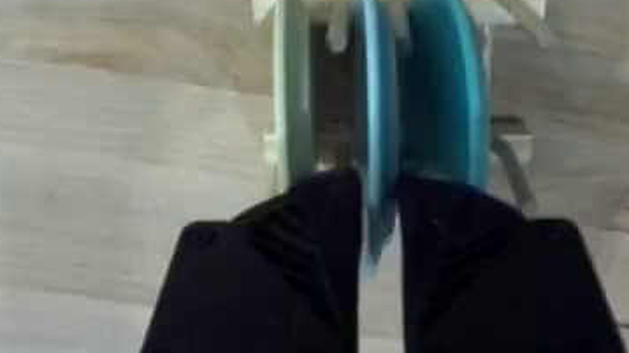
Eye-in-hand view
Input: Need depth of the spot at pixel (x=62, y=23) from the camera. (Unit: centimeters) Just the number.
Output: 30.5
Input: If you measured from the camera, would the spot at pixel (x=617, y=246) or the spot at pixel (x=485, y=9) be closer?
Output: spot at pixel (x=485, y=9)
Input: Okay, the spot at pixel (x=619, y=283) versus the spot at pixel (x=480, y=28): which one's closer to the camera?
Output: spot at pixel (x=480, y=28)
Input: Tell me if the spot at pixel (x=44, y=99) is nearer to the camera than 20cm.
Output: No.
Input: From the camera, how far is the spot at pixel (x=614, y=55) (centimeters)? Just the number.
Output: 28.3
Input: Not the pixel distance, the real one: how far is the spot at pixel (x=619, y=283) from the spot at pixel (x=485, y=9) (centimeters)? Just the number.
Output: 17.4
